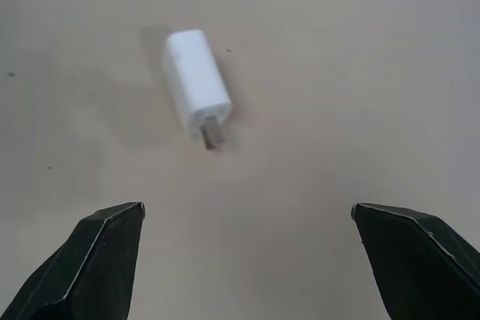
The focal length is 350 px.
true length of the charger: 6.4cm
